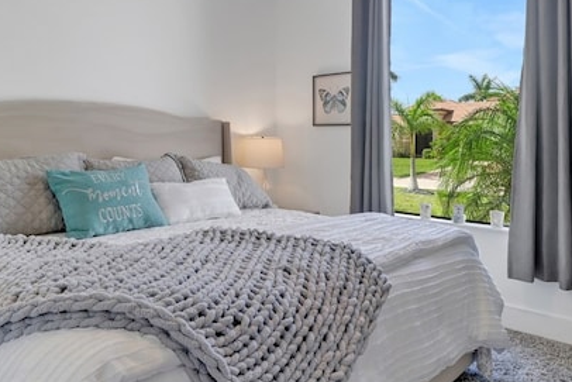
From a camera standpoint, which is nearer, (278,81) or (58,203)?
(58,203)

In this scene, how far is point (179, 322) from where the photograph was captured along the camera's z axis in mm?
1036

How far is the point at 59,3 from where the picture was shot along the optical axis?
8.96ft

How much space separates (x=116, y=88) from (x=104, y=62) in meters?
0.17

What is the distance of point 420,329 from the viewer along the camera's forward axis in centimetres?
169

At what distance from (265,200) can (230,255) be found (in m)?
1.55

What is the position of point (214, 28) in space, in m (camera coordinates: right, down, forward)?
(-0.54, -1.24, 3.60)

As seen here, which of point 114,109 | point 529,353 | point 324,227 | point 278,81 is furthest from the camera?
point 278,81

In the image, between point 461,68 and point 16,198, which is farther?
point 461,68

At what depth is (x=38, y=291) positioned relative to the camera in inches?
45.5

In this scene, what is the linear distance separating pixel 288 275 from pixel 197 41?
2555mm

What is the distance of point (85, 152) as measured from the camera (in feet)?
9.29

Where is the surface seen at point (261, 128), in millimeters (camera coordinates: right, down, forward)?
(-206, -527, 4012)

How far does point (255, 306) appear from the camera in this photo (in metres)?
1.21

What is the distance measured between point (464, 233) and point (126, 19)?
7.95ft

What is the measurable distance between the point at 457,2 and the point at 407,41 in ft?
1.41

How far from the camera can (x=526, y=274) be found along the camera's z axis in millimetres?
2640

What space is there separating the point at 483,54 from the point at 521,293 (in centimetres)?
153

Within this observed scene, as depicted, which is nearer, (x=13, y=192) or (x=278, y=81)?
(x=13, y=192)

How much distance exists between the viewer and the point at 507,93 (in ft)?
9.72

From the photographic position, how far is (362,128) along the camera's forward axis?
11.1 feet

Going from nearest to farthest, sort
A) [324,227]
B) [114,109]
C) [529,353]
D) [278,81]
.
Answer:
[324,227] → [529,353] → [114,109] → [278,81]

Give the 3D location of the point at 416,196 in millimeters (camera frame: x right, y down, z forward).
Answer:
(950, 37, 3461)
